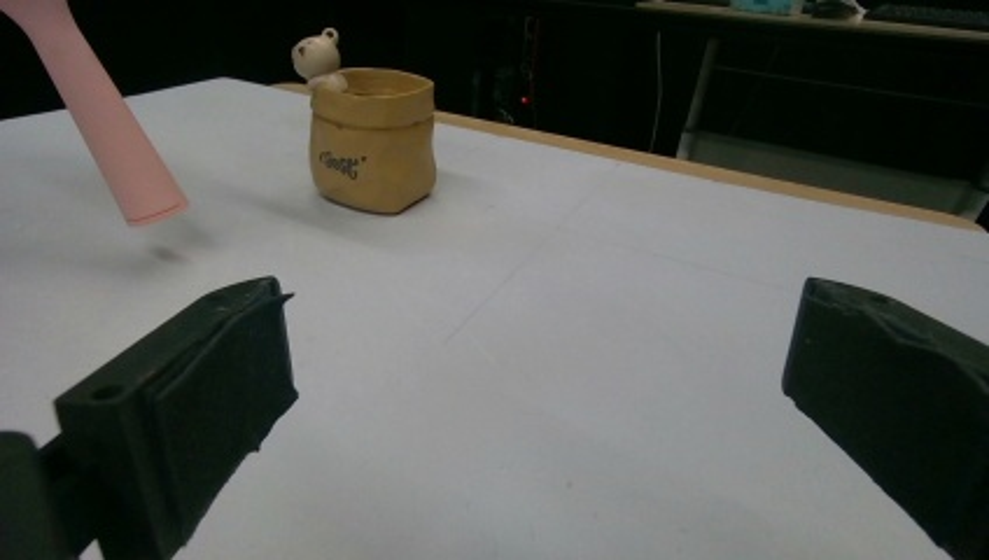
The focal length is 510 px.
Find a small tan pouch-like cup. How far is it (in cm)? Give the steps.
Location: (372, 162)
Edge pixels: (311, 141), (430, 141)
Size in pixels = 430 - 311 = 119 px
Real size ≈ 7.6 cm
Distance = focal length · real size / size in pixels = 510 · 7.6 / 119 = 32.6 cm
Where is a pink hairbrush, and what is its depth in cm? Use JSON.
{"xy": [150, 194], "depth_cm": 24.6}
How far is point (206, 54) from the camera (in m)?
1.275
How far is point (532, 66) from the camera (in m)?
1.902
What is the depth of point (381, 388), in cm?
20.3
